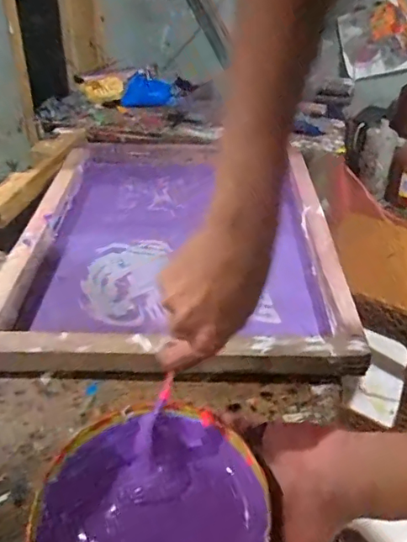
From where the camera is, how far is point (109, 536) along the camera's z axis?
41.5 cm

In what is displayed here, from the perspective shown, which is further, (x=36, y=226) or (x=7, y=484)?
(x=36, y=226)

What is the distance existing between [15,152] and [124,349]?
72.2cm

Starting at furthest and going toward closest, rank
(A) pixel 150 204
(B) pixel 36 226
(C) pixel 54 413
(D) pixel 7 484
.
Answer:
1. (A) pixel 150 204
2. (B) pixel 36 226
3. (C) pixel 54 413
4. (D) pixel 7 484

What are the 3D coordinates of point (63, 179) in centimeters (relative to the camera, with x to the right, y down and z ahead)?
(-24.3, -16.2, 84.9)

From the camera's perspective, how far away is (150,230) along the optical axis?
2.621ft

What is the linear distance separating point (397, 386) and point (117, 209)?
2.670ft

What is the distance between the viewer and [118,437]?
17.50 inches

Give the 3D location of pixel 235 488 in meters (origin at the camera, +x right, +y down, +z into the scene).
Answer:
(0.026, 0.173, 0.429)

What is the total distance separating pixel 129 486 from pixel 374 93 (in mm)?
1365

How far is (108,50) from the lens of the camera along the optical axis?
4.446ft

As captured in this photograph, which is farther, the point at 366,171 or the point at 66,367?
the point at 366,171

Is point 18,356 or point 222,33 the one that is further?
point 222,33

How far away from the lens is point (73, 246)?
763mm

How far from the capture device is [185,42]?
1.459 m

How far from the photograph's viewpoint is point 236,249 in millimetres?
364

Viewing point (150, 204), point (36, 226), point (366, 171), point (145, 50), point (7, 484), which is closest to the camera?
point (7, 484)

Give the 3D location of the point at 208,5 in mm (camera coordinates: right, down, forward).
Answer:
(12, -715, 1246)

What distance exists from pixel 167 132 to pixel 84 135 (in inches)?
7.63

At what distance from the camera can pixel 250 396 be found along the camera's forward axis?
0.568 m

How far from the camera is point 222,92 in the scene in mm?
1238

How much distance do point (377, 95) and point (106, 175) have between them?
949mm

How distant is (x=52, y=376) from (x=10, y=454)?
9.2 cm
